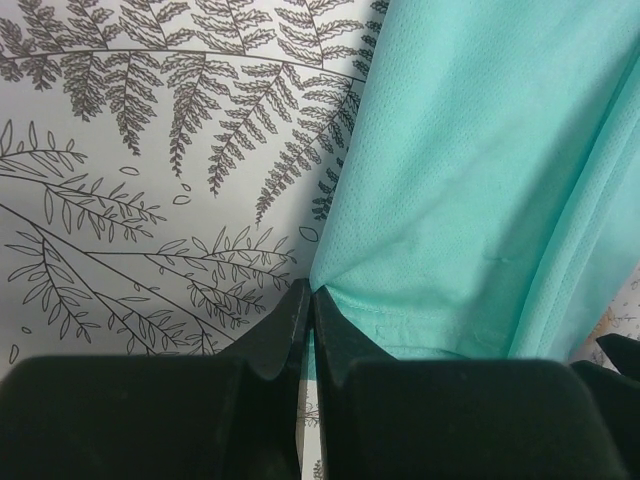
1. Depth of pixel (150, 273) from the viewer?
5.0 in, roughly.
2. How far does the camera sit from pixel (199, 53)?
Pixel (199, 53) sits about 4.3 in away.
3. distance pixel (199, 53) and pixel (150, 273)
Looks like 2.7 in.
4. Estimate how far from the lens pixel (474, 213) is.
About 6.5 in from the camera.
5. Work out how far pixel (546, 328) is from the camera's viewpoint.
It's about 7.6 in away.
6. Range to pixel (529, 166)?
Depth: 6.7 in.
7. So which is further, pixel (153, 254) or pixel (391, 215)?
Looks like pixel (391, 215).
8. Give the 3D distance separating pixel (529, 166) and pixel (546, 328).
3.2 in or so.
